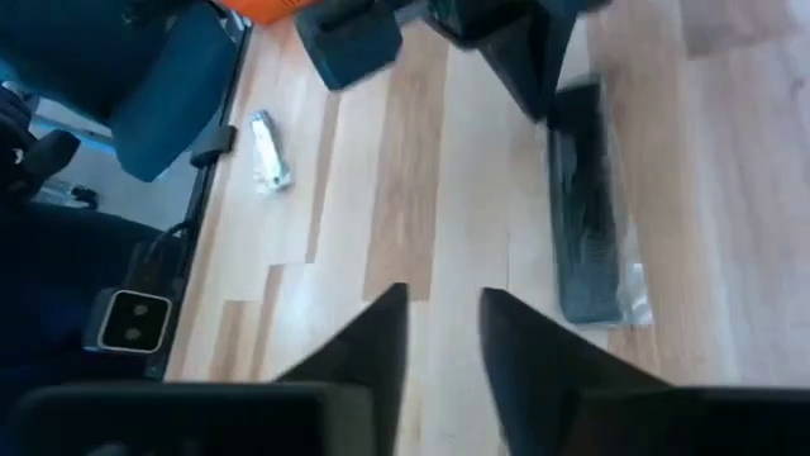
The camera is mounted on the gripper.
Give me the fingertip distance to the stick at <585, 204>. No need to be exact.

12cm

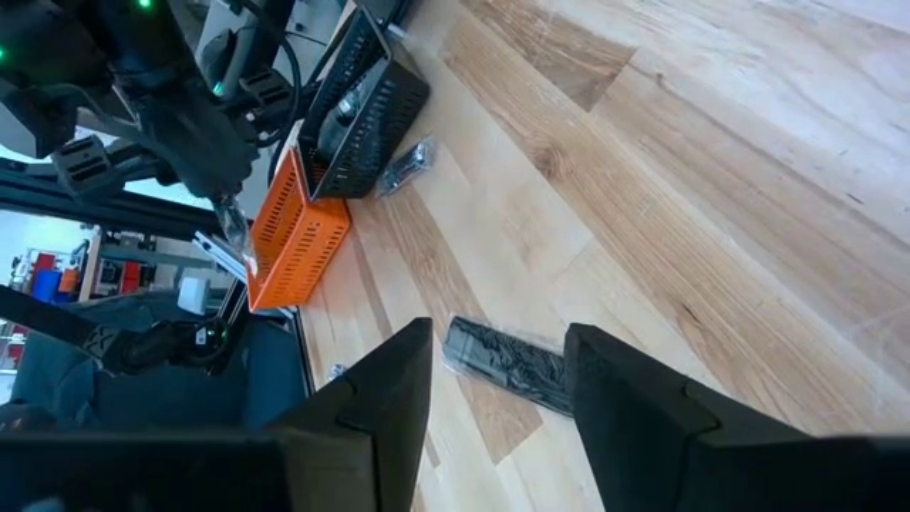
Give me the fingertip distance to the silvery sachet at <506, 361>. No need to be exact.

17cm

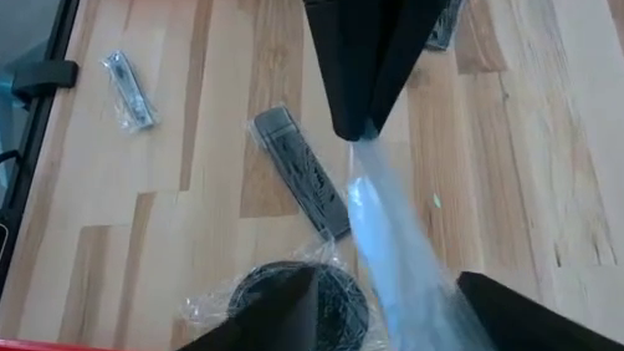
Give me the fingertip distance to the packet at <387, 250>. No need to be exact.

1cm

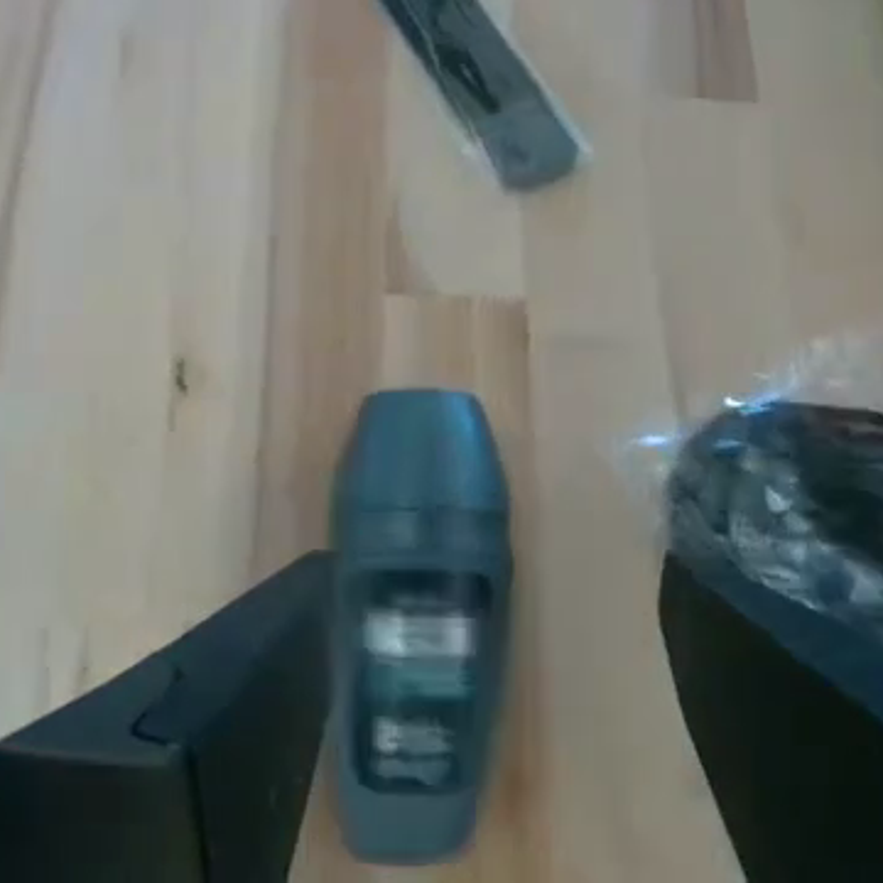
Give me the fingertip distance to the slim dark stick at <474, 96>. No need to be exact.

21cm

